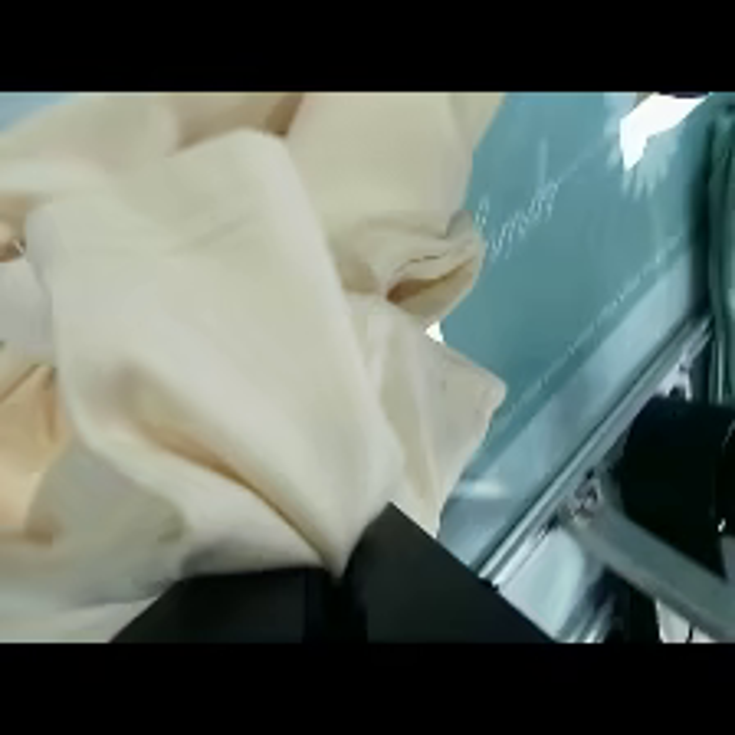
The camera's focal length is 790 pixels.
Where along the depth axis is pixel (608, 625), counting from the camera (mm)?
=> Estimated at 636 mm.
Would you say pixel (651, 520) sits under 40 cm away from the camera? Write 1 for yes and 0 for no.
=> 0
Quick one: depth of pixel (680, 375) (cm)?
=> Close to 67.2 cm.
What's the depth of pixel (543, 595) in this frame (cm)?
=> Depth: 57.5 cm.
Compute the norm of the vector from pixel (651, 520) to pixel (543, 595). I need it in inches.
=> The distance is about 3.7 in.
